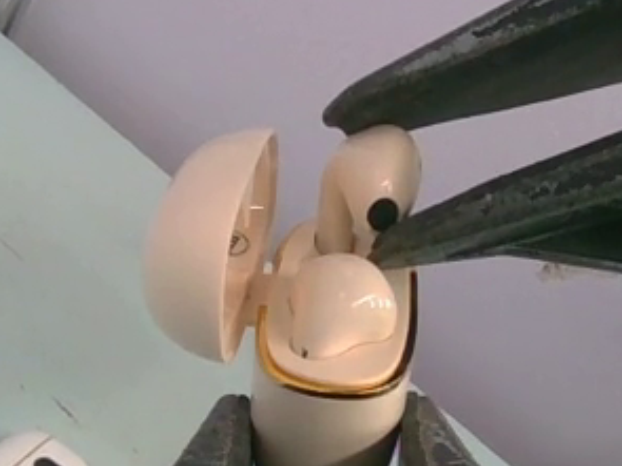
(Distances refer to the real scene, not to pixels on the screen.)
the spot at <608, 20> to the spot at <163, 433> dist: 16.0 inches
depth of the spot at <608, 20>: 5.5 inches
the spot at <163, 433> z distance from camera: 19.6 inches
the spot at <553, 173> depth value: 5.2 inches
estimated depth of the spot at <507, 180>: 5.3 inches
